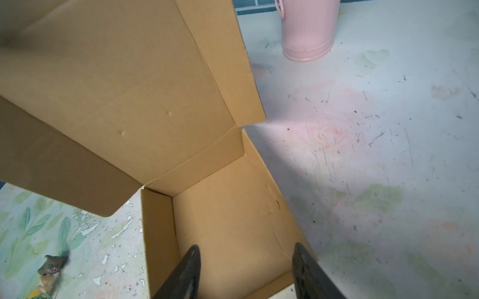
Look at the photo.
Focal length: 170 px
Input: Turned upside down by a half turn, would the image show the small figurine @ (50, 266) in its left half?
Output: no
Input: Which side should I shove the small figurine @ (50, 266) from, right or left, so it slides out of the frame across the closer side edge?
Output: right
